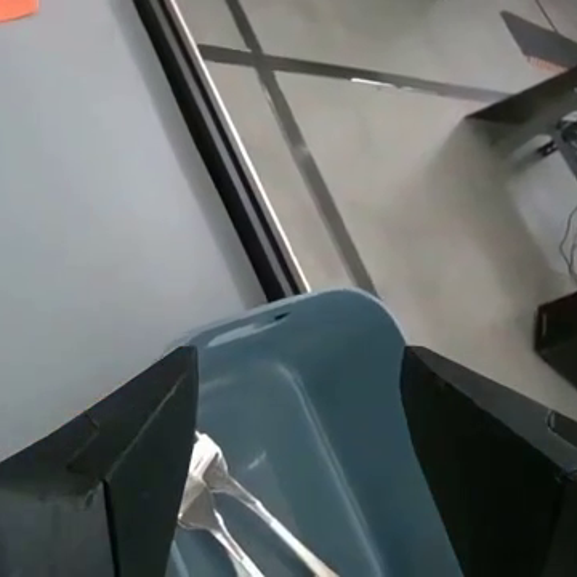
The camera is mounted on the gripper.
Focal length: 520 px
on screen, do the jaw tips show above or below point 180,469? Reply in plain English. In the photo, the jaw tips are above point 180,469.
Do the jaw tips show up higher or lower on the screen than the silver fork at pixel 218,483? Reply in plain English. In the picture, the jaw tips appear higher than the silver fork at pixel 218,483.
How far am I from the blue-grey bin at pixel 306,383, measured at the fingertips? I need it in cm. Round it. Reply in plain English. Distance from the claw tips to the blue-grey bin at pixel 306,383 is estimated at 20 centimeters.
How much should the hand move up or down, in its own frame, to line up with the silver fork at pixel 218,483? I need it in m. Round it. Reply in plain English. The up/down offset of the silver fork at pixel 218,483 from the tool axis, in gripper coordinates, is 0.12 meters down.
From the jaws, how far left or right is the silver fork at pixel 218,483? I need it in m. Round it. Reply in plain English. Compared with the fingertips, the silver fork at pixel 218,483 sits off to the side by 0.03 meters left.
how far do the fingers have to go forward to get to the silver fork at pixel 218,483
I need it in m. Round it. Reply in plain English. Only counting the approach direction, the silver fork at pixel 218,483 is forward of the fingertip plane by 0.10 meters.
